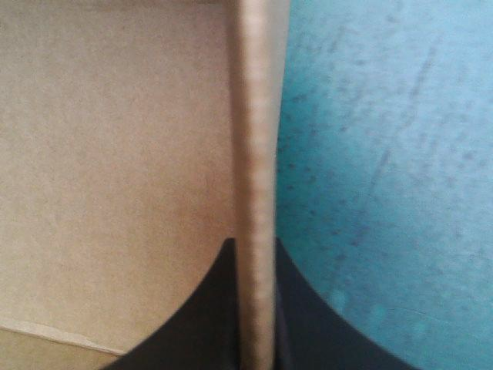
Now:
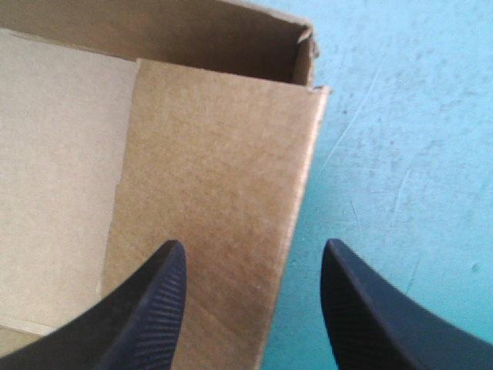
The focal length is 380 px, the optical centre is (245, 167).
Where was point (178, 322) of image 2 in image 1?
on the gripper
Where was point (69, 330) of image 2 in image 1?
on the gripper
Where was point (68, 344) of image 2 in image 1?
on the gripper
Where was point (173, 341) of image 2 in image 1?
on the gripper
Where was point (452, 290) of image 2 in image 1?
out of view
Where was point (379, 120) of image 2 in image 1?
out of view
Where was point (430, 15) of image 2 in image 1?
out of view
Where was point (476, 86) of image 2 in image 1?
out of view
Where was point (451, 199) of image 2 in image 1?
out of view
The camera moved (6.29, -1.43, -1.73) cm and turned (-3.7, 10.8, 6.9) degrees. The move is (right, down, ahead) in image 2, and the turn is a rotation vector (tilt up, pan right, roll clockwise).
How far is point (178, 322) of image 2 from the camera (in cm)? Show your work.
In image 1: it moves with the camera, so can't triangulate
Estimated depth ~ 11.2 cm
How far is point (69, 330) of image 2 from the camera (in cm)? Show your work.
In image 1: it moves with the camera, so can't triangulate
Estimated depth ~ 7.2 cm
